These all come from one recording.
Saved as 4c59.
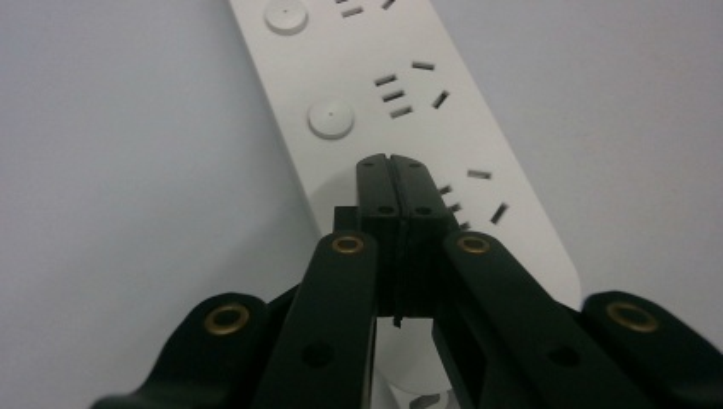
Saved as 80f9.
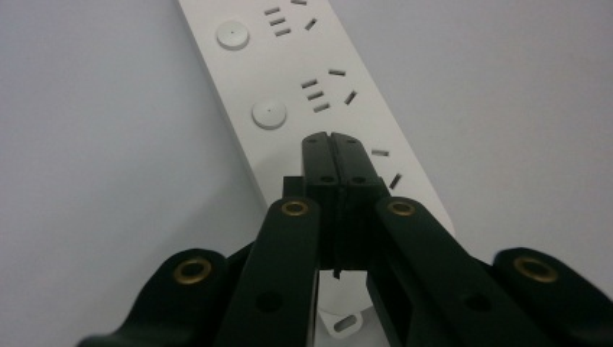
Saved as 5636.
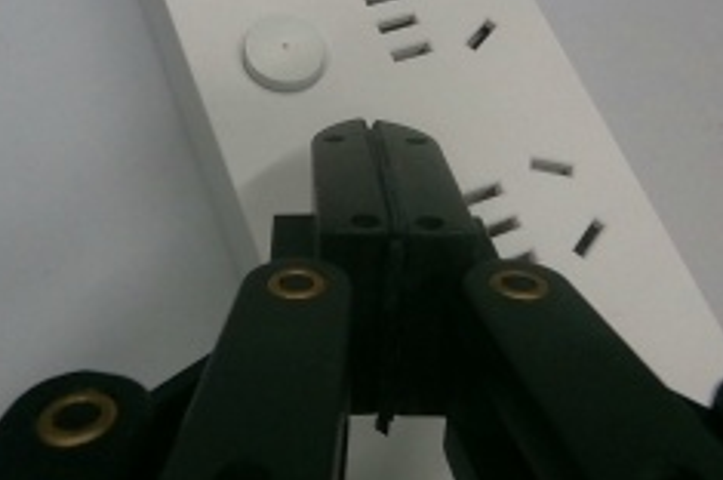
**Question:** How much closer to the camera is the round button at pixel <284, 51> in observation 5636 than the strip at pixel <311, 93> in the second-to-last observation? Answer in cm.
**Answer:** 2

